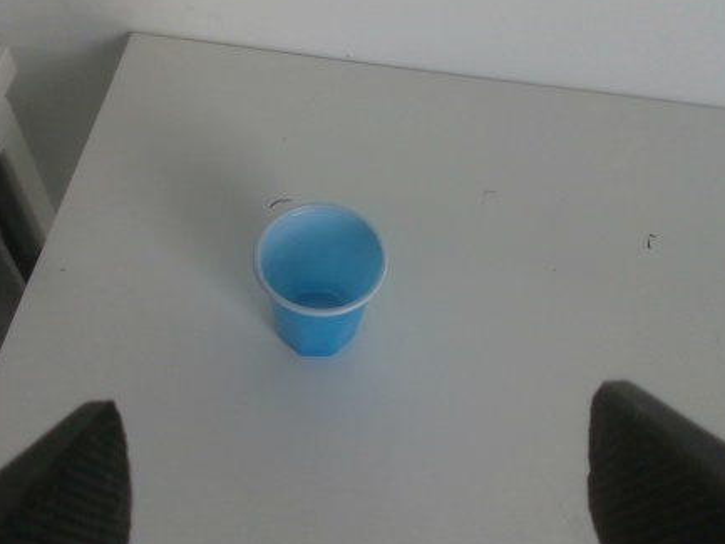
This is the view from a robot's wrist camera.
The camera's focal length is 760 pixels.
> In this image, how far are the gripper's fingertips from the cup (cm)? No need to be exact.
33 centimetres.
